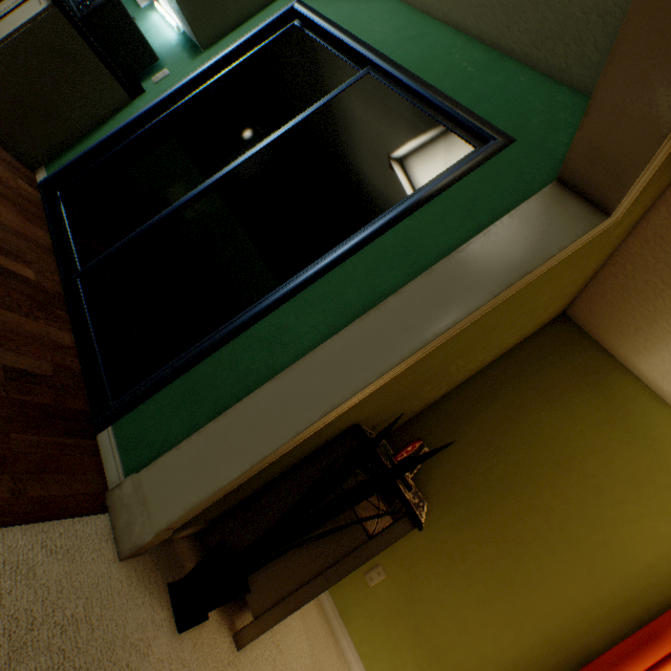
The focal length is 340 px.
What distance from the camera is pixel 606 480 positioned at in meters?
2.01

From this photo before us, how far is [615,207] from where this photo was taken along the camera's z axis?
1.13m

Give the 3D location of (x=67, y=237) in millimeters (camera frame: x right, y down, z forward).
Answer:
(-1670, -611, 2092)

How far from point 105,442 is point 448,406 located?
2021 millimetres

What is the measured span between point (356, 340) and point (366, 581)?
1.79 meters

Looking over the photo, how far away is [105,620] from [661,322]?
2681mm

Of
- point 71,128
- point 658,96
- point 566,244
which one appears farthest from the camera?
point 71,128

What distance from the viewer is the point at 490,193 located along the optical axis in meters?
1.35

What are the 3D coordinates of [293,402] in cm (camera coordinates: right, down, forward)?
(-16, 24, 123)

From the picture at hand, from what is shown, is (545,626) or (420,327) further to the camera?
(545,626)

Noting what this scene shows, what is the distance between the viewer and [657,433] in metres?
2.02

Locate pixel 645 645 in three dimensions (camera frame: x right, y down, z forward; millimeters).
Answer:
(1480, 1480, 1603)

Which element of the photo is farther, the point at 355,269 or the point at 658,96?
the point at 355,269

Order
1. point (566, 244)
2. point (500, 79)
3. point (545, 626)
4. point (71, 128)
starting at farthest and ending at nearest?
point (71, 128) → point (545, 626) → point (500, 79) → point (566, 244)

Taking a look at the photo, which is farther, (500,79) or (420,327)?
(500,79)

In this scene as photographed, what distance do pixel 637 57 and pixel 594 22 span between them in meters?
0.61

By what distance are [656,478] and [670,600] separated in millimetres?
600

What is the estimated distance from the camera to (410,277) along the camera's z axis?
51.6 inches

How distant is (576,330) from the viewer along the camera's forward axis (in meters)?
2.35

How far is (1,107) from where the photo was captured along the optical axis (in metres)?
2.05

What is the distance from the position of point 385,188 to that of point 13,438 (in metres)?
3.20

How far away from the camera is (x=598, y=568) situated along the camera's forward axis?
1.88 metres

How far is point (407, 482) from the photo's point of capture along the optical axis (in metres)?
1.62
